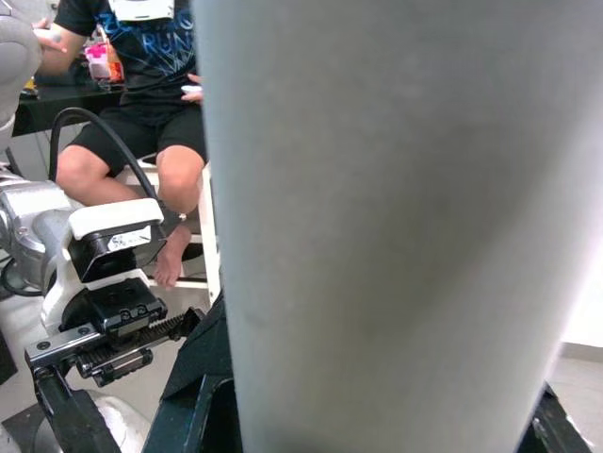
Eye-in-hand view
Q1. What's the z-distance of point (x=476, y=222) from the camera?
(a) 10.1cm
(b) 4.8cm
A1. b

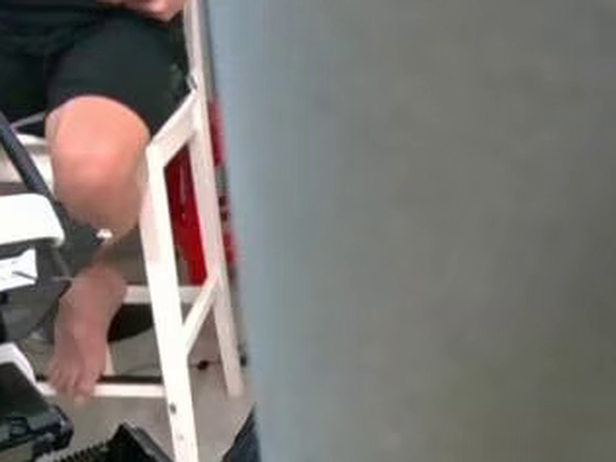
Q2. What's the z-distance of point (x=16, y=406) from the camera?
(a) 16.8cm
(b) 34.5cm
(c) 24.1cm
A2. c

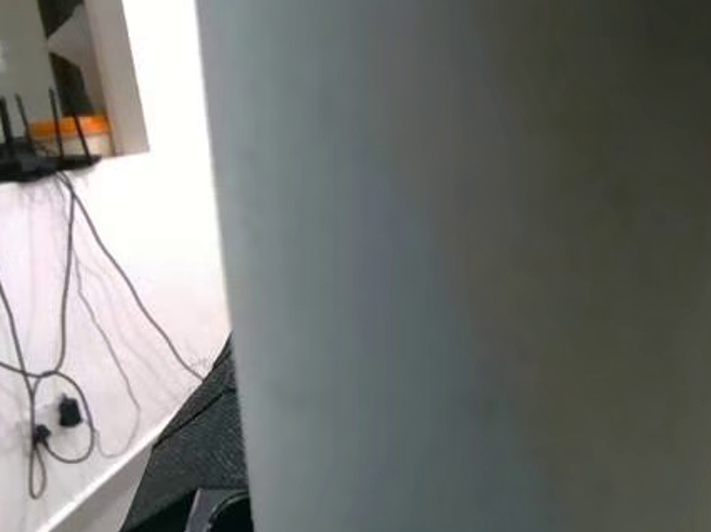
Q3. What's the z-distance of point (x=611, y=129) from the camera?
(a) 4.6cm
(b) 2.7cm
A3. a

